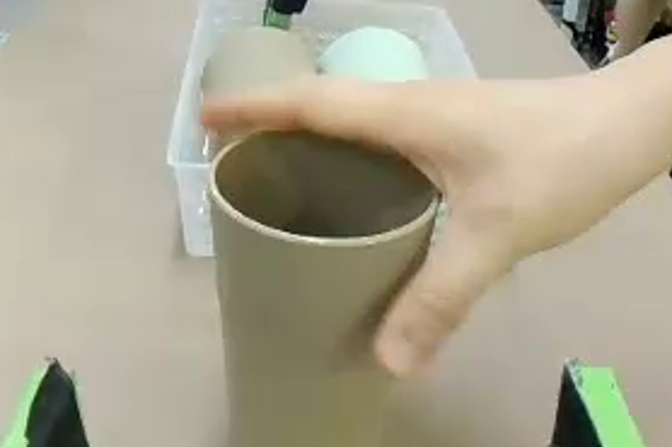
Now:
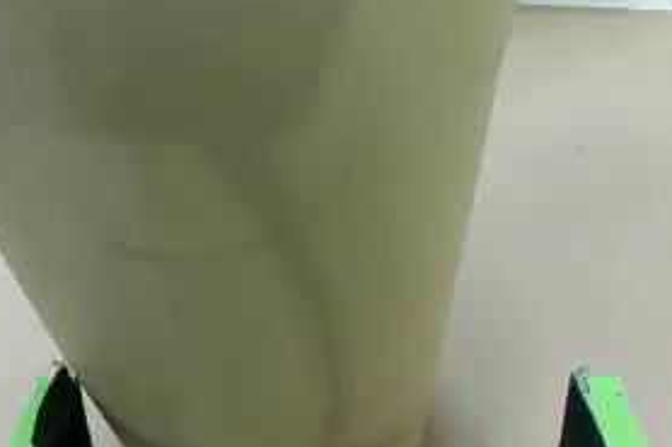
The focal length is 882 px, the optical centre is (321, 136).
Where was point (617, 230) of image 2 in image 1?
[460, 366]
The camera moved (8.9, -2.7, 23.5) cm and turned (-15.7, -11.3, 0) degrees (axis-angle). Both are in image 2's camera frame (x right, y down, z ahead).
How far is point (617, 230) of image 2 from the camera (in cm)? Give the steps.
Match in image 1: (460, 366)
Lens distortion: too large to triangulate
Depth by eye ≈ 22.1 cm
